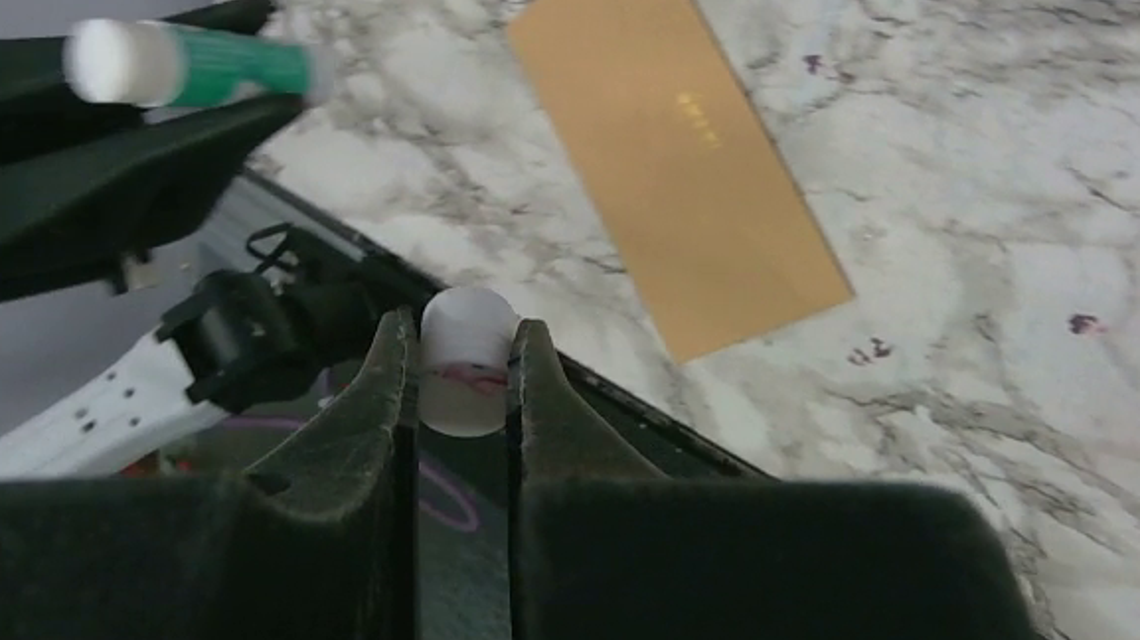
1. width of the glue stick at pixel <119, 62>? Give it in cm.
1.8 cm
